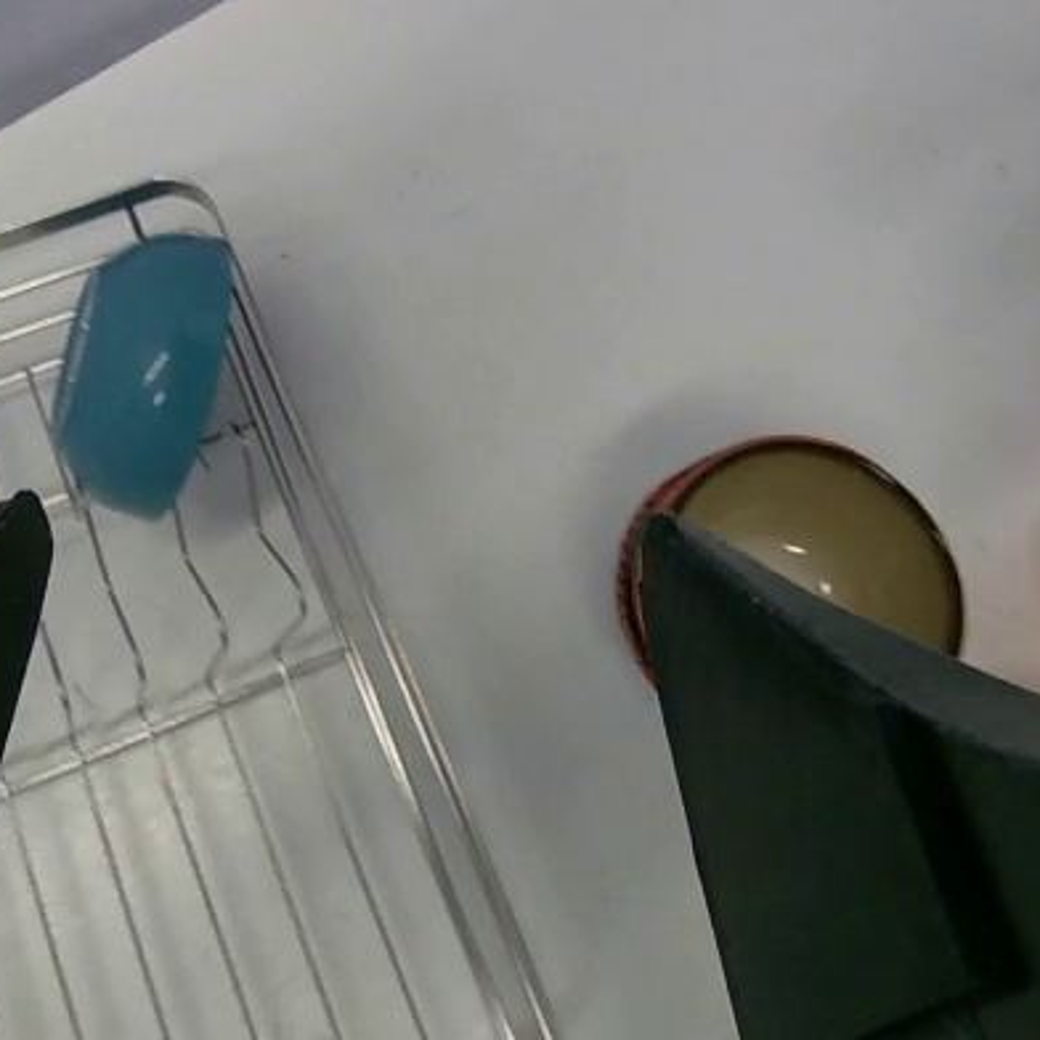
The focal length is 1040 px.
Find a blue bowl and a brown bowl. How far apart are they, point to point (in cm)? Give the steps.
Blue bowl: pixel (149, 335), depth ≈ 36.7 cm
Brown bowl: pixel (815, 510), depth ≈ 40.5 cm
Gap across the image ≈ 26.0 cm
Depth gap = 40.5 - 36.7 = 3.8 cm
Total distance = sqrt(gap across the image^2 + depth gap^2) = sqrt(26.0^2 + 3.8^2) = 26.3 cm
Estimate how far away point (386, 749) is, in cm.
44.9
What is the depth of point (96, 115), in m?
0.55
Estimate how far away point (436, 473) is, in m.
0.49
